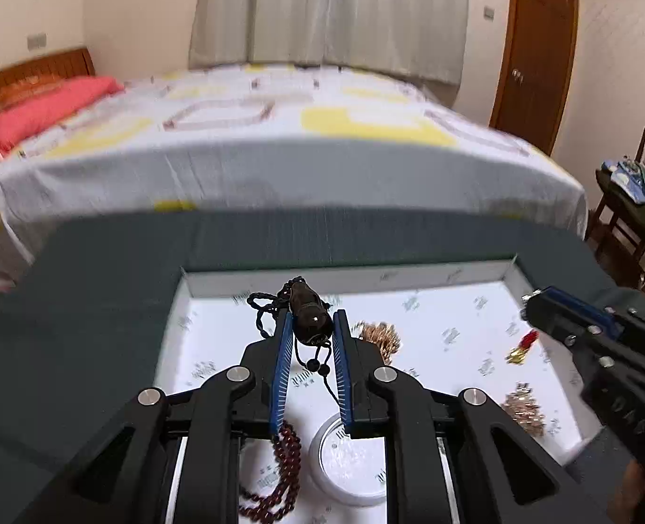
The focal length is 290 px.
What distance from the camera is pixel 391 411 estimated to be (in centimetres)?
6.5

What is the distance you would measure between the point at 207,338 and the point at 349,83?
102.2 centimetres

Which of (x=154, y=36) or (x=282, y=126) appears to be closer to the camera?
(x=282, y=126)

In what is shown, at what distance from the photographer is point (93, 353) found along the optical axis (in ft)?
0.589

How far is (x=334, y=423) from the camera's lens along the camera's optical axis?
16.9 centimetres

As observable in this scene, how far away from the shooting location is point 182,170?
0.376m

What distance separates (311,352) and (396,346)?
6.7cm

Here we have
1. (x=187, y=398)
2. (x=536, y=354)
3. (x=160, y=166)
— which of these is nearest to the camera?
(x=187, y=398)

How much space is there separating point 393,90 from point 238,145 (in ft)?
2.797

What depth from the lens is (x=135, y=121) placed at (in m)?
0.504

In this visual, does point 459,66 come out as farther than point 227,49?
Yes

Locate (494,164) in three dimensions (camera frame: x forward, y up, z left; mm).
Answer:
(400, 157, -285)

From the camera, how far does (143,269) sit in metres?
0.267

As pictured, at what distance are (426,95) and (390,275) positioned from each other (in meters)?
1.818

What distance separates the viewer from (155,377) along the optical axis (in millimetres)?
156

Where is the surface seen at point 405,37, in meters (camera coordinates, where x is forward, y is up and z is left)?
(1.265, 1.289, -0.494)

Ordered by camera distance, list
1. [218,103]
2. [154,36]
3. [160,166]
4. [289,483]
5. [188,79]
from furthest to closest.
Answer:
[154,36] > [188,79] > [218,103] > [160,166] > [289,483]

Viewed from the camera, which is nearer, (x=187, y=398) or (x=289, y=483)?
(x=187, y=398)

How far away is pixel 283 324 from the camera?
0.363 feet

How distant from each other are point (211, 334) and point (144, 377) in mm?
66

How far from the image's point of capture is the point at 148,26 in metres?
1.105

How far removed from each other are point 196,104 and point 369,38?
4.102 ft

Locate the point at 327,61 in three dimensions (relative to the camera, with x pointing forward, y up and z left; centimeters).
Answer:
(139.3, 115.7, -3.6)
